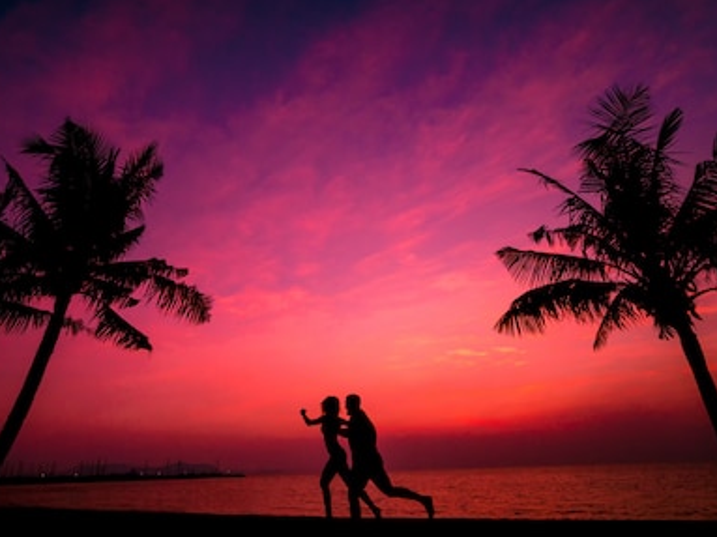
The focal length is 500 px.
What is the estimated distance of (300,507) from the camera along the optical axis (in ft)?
159

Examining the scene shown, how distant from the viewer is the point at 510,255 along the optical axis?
1262 cm

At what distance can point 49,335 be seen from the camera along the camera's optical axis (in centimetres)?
1093

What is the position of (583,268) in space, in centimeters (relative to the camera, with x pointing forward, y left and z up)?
(1225, -499, 1)

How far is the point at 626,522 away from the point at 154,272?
1078 cm

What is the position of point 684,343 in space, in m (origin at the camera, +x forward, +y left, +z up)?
(11.04, -6.37, -1.49)

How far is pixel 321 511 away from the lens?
132ft

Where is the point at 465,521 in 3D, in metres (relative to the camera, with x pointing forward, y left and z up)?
(7.89, -1.52, -3.79)

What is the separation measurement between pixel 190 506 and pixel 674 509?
137 ft

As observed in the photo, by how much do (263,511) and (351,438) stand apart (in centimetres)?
4202

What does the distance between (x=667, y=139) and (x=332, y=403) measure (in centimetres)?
936

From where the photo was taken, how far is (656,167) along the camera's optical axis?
38.4ft

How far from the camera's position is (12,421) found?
10.4 metres

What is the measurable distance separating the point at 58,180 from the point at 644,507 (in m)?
51.1

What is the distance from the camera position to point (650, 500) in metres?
54.2

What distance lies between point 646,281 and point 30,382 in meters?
13.7

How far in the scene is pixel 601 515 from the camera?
37.6m

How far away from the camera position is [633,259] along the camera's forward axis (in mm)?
11675
